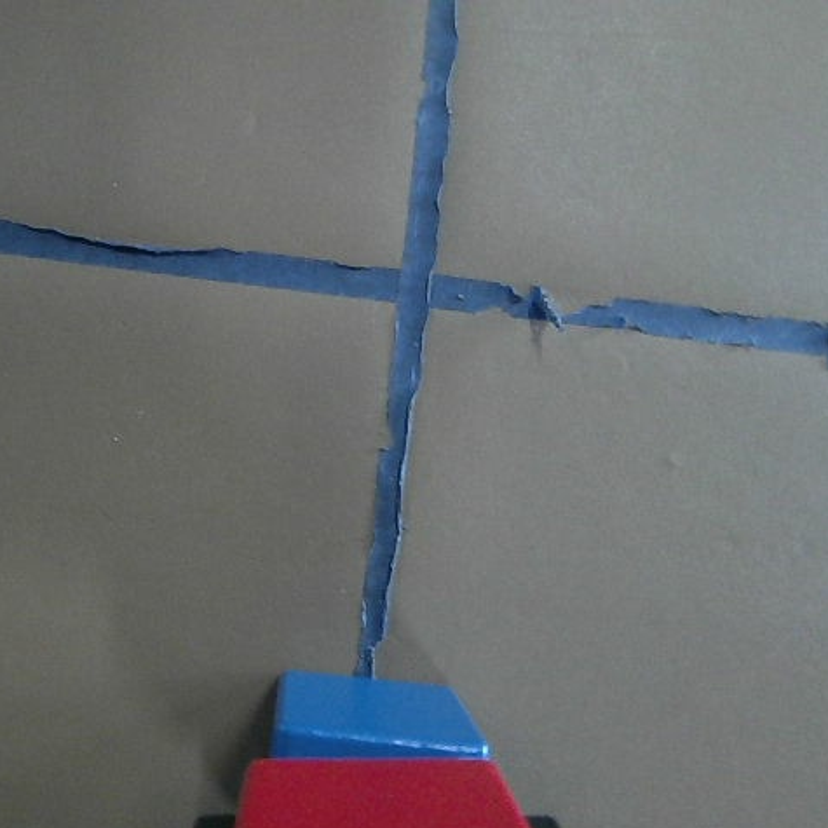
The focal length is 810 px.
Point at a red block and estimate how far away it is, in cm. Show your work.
Position in the image: (293, 797)
Opposite edges: (243, 797), (513, 797)
Apparent size = 513 − 243 = 270 px
True size ≈ 5.1 cm
Distance from the camera = focal length × true size / apparent size = 810 × 5.1 / 270 = 15.3 cm
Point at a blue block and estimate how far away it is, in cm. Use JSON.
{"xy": [332, 715], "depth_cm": 19.6}
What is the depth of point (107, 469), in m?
0.23
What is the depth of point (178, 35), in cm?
24.1
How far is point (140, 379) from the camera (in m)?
0.24
